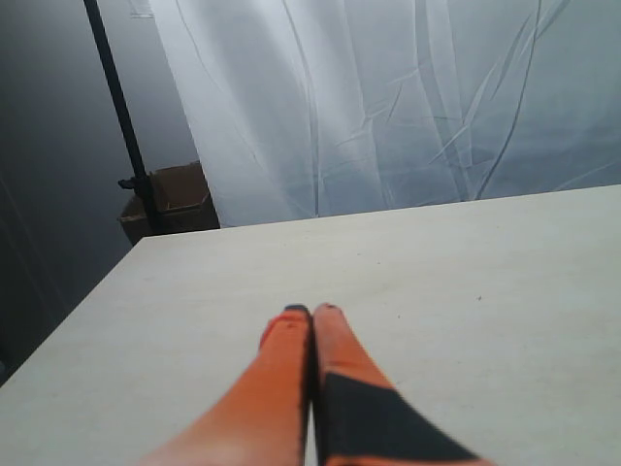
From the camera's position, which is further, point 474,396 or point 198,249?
point 198,249

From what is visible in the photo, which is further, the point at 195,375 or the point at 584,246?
the point at 584,246

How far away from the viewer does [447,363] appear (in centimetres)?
40.5

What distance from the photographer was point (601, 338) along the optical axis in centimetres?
40.0

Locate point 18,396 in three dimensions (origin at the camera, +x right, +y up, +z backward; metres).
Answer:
(-0.283, -0.181, -0.471)

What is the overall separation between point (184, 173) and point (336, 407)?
3.103 feet

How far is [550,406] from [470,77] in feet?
1.678

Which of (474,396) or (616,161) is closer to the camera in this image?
(474,396)

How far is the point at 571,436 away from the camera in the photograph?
32.5 centimetres

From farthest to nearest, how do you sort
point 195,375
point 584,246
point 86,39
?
point 86,39, point 584,246, point 195,375

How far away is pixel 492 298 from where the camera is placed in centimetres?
47.3

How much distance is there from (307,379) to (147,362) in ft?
1.424

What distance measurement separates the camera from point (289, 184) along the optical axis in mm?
824

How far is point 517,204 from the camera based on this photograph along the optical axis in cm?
64.4

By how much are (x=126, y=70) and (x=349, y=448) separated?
95.9cm

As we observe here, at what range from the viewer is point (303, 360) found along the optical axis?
9.1 cm

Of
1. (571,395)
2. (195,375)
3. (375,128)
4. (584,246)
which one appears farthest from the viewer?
(375,128)

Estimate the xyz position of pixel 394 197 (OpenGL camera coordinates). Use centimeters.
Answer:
(14.7, 2.4, -81.8)

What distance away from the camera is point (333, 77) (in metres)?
0.744

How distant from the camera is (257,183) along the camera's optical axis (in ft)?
2.721

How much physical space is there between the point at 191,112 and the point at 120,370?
448 mm

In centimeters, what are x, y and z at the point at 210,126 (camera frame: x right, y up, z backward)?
(-16.5, 14.1, -79.8)

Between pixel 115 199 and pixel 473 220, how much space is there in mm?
762
